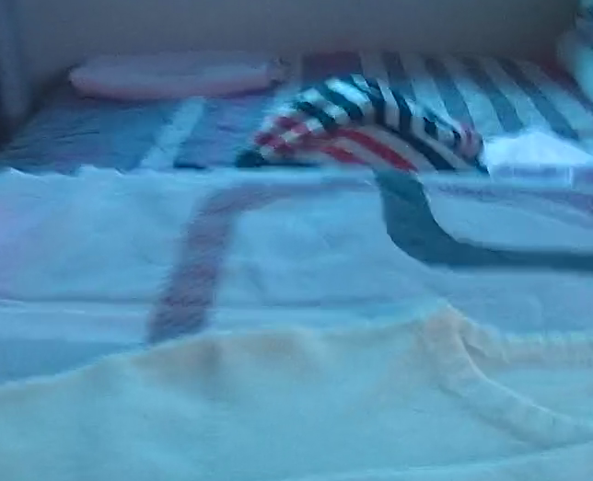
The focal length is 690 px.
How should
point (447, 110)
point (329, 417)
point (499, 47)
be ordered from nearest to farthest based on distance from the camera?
point (329, 417) → point (447, 110) → point (499, 47)

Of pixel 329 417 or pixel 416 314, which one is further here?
pixel 416 314

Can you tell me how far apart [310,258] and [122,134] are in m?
1.061

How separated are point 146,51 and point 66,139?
54.6 centimetres

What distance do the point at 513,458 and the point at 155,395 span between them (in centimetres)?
12.9

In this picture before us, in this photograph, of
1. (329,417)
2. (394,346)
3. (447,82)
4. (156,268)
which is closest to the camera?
(329,417)

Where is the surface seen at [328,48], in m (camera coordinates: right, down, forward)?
(0.073, -0.514, 1.776)

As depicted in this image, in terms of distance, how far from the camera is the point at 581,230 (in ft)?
1.155

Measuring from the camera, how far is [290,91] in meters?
1.487

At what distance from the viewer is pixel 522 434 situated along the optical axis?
0.218 m

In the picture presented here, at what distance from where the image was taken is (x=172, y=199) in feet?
1.299

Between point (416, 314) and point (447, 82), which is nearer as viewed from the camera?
point (416, 314)

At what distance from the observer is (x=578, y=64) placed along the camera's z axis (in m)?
1.506

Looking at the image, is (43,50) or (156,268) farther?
(43,50)

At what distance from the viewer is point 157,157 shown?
3.928 ft

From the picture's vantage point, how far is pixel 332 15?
5.714 ft

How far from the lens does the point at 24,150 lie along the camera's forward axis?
1.284 metres

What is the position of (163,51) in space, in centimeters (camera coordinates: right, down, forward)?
(-36.1, -50.9, 176.6)

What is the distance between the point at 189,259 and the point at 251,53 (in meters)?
1.430

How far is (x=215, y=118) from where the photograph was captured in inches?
53.54

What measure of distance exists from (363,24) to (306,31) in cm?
14.9

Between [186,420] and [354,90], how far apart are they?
70.2cm

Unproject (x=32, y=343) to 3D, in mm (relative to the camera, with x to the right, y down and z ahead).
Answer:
(-115, 40, 279)
